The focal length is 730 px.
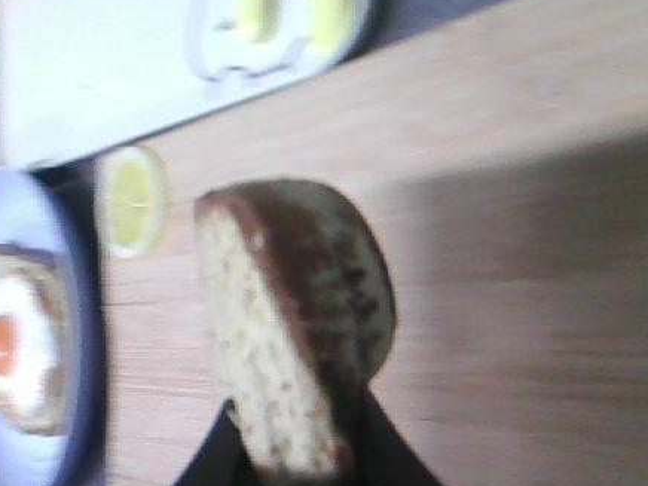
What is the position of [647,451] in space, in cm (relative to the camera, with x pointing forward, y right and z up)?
(19.2, 8.2, -5.3)

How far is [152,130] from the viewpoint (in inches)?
14.23

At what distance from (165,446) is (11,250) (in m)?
0.20

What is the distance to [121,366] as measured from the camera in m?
0.36

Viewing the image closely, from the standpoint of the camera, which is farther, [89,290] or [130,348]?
[89,290]

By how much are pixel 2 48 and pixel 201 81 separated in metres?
0.24

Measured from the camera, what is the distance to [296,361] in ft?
0.28

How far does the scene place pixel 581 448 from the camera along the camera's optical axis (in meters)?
0.20

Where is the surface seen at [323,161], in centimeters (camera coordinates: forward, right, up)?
(28.0, 0.0, 3.1)

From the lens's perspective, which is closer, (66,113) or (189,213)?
(189,213)

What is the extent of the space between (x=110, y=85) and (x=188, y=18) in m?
0.08

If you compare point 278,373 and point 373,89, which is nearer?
point 278,373

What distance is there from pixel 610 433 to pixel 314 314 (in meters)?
0.14

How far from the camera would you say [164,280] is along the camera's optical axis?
34.3 cm

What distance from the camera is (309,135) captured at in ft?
0.94

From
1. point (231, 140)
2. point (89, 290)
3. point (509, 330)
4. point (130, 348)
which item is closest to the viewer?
point (509, 330)

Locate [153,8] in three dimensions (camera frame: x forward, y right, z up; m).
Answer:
(0.391, -0.091, 0.126)

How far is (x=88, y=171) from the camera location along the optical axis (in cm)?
43.3

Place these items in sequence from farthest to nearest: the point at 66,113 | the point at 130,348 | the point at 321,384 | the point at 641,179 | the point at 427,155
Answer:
the point at 66,113, the point at 130,348, the point at 427,155, the point at 641,179, the point at 321,384

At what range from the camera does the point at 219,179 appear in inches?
12.67

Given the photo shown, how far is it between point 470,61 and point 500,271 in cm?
6.8

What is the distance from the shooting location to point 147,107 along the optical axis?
0.39 metres

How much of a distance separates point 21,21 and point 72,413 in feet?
0.94
